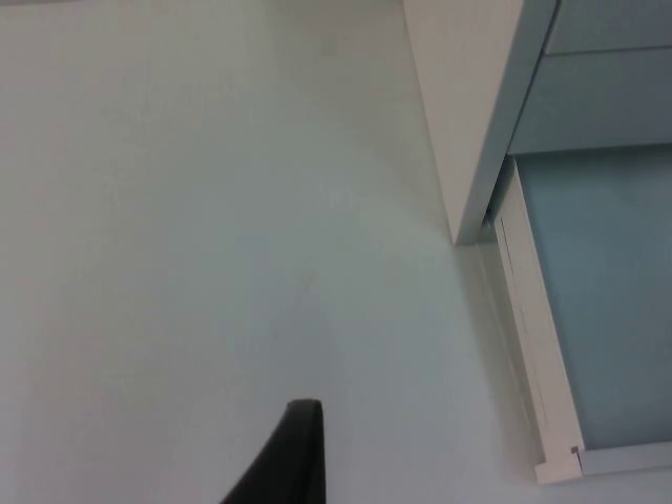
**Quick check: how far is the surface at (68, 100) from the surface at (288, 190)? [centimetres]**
20.3 cm

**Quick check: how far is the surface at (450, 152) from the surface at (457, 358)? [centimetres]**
13.8 cm

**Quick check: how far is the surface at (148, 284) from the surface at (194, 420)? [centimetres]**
10.4 cm

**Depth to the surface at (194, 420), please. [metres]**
0.396 m

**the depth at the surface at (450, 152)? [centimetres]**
43.8 cm

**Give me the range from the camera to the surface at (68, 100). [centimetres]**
52.8 cm

